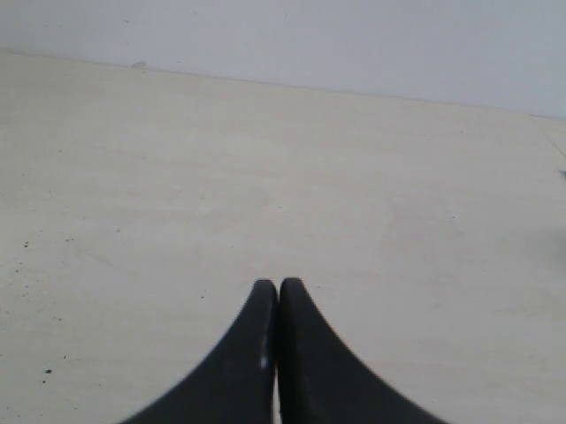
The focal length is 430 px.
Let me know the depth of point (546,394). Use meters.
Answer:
0.298 m
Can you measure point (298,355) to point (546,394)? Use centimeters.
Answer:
30.1 cm
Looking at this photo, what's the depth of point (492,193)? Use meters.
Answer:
0.501 m
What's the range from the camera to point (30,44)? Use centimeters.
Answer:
66.7 cm
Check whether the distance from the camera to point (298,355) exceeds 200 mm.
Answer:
no
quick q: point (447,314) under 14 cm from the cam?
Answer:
no
